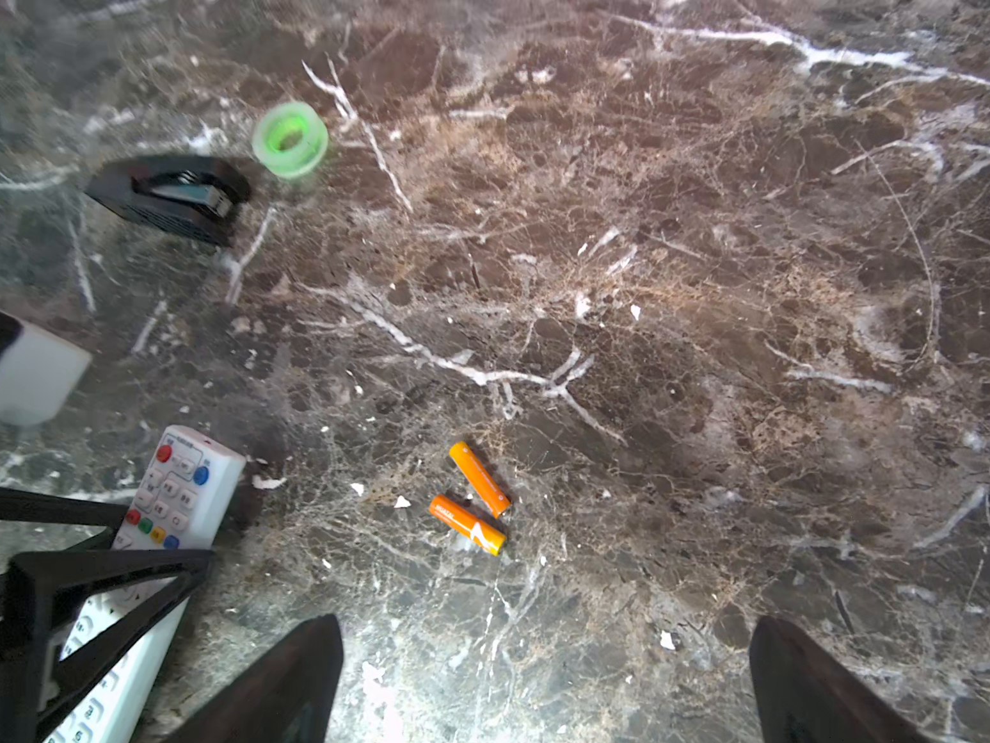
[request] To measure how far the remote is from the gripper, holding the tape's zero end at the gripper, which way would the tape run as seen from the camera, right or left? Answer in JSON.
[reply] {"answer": "left"}
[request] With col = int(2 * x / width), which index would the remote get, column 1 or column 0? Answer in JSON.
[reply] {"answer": "column 0"}
